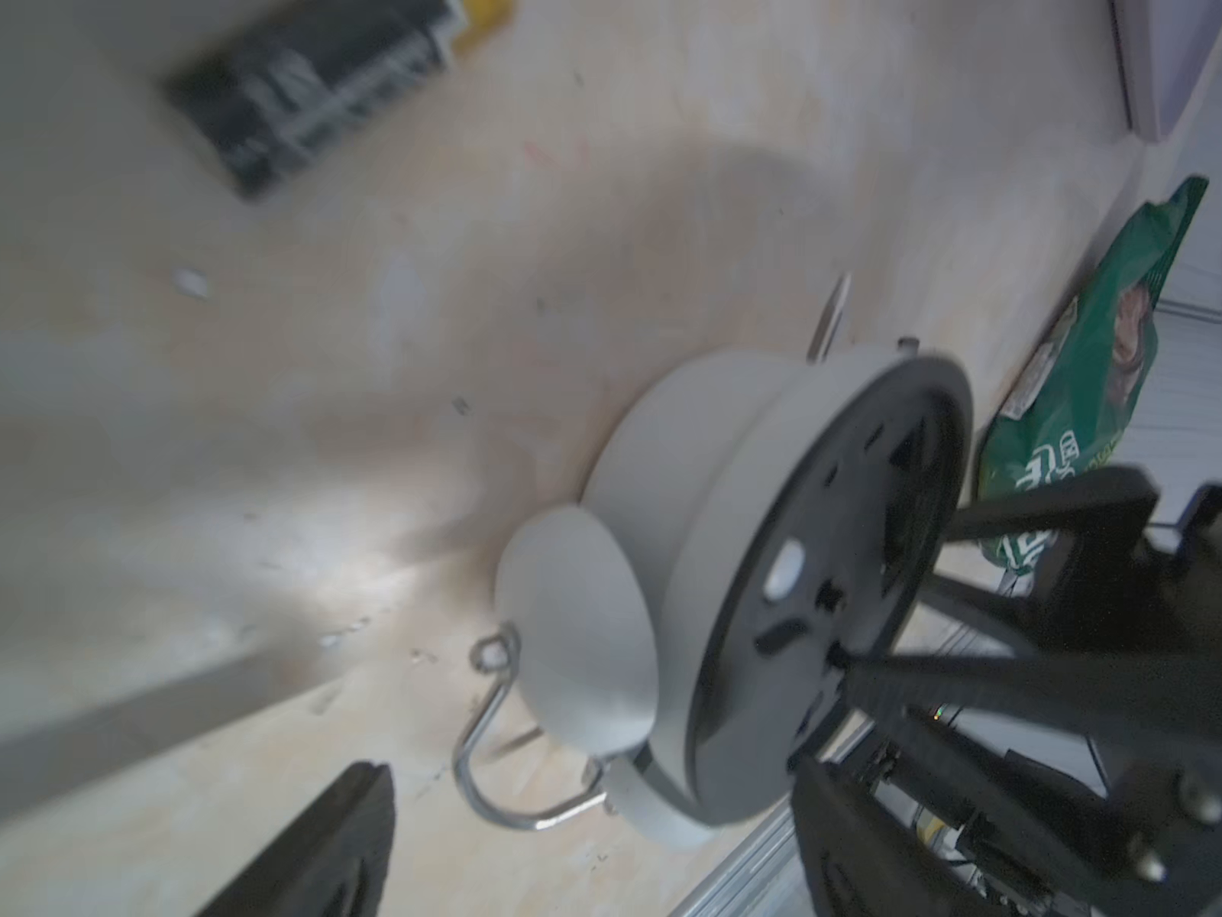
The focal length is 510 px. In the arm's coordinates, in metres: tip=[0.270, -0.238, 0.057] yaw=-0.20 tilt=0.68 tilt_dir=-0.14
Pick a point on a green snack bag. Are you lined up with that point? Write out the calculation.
Green snack bag: at (1068, 409)
Going straight down, the gripper lands at: (469, 645)
Gap right in the image ≈ 0.393 m
Gap up in the image ≈ -0.007 m, ignoring height (the point only appears above the landing spot because of the viewpoint)
Image right, in the arm's axes = (cos(yaw), sin(yaw)) = (cos(-0.20), sin(-0.20)) = (0.980, -0.199)
Image up, in the arm's axes = (-sin(yaw), cos(yaw)) = (0.199, 0.980)
Move = gap right × image right + gap up × image up = 0.393 × (0.980, -0.199) + (-0.007) × (0.199, 0.980) = (0.384, -0.085) m
New position = tip + move = (0.270, -0.238) + (0.384, -0.085) = (0.654, -0.323) m
Length of the move = √(0.384² + (-0.085)²) = 0.393 m
Lined up (within 0.02 m)? 0.393 ≥ 0.02, so no
